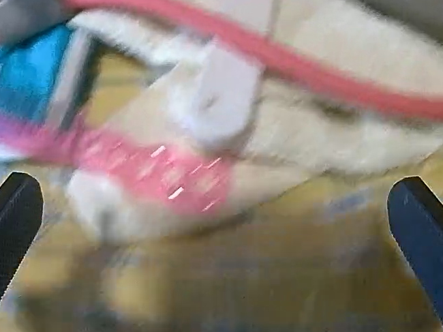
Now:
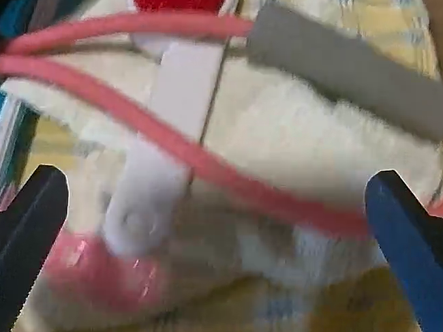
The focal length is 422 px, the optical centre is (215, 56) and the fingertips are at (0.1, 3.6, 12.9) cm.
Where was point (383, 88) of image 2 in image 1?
[422, 3]
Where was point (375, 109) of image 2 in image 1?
[416, 22]
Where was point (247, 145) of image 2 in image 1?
[309, 48]
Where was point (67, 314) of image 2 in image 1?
[143, 220]
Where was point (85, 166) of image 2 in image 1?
[151, 90]
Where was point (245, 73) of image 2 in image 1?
out of view
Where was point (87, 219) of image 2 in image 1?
[159, 132]
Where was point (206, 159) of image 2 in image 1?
[279, 52]
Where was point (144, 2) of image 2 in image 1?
out of view
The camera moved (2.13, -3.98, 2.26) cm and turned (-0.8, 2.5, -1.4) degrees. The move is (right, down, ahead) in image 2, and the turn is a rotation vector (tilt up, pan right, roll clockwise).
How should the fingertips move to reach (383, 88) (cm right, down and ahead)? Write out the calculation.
Match in image 1: (422, 3)
Lens distortion: too large to triangulate
Depth ≈ 16.2 cm
Right of the camera ≈ 6.8 cm
Down from the camera ≈ 1.3 cm
From the fingertips = (right, down, depth) - fingertips = (6.8, 1.3, 16.2) - (0.1, 3.6, 12.9) = (6.7, -2.3, 3.3) cm
Would the fingertips close on that exact spot? no
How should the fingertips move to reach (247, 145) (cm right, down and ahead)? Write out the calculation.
Match in image 1: (309, 48)
Lens distortion: small
Corrected for the turn = (309, 48) rotated by (0.8, -2.5, 1.4) degrees = (290, 44)
Disparity in y = 44 - 145 = -101 px
Pixels from centre = 44 - 56 = -12 px
Depth = (focal length · move down - pixels from centre · move ahead) / disparity = (422 · (-3.98) - (-12) · 2.26) / (-101) = (-1679.56 - (-27.12)) / (-101) = -1652.44 / (-101) = 16.4 cm
Right of the camera = (x - centre x) · depth / focal length = (247 - 215) · 16.4 / 422 = 1.2 cm
Down from the camera = (y - centre y) · depth / focal length = (145 - 56) · 16.4 / 422 = 3.5 cm
From the fingertips = (right, down, depth) - fingertips = (1.2, 3.5, 16.4) - (0.1, 3.6, 12.9) = (1.1, -0.1, 3.5) cm
Would the fingertips close on that exact spot? no
